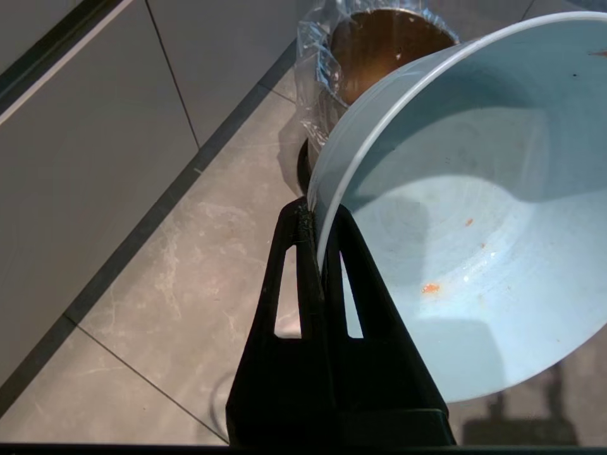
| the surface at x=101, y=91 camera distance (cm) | 43 |
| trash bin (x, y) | x=373, y=44 |
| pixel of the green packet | no green packet visible |
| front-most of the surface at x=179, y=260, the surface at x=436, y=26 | surface at x=436, y=26 |
